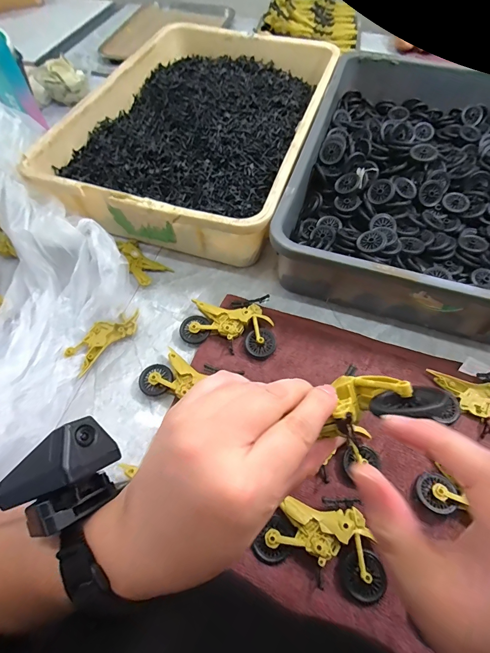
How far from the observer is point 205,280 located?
1.547ft

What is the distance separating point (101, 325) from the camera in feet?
1.38

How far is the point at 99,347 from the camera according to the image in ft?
1.34

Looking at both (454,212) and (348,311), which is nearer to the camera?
(348,311)

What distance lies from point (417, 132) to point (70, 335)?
681 mm

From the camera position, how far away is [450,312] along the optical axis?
39.2 cm

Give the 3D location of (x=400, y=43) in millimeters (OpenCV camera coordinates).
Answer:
(373, -681, 802)

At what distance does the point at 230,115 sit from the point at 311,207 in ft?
0.76

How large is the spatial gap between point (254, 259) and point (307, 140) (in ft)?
0.61

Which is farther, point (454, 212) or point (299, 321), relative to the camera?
point (454, 212)

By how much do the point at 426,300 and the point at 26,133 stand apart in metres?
0.58

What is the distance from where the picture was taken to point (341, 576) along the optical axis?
0.969 feet

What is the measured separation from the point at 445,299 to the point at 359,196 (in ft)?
0.68

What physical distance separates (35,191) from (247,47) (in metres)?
0.53

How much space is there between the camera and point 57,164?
1.639 ft

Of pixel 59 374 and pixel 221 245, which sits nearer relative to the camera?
pixel 59 374

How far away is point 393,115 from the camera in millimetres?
630

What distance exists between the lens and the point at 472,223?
49.3 cm

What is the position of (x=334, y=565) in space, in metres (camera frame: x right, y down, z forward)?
(0.081, 0.215, 0.301)

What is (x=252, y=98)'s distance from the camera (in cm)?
58.9

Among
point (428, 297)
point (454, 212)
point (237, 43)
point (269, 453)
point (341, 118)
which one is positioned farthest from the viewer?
point (237, 43)

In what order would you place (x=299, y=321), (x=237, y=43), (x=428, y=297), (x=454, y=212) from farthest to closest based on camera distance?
(x=237, y=43) → (x=454, y=212) → (x=299, y=321) → (x=428, y=297)

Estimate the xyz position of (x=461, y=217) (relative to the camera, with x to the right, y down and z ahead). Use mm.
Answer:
(323, -163, 498)
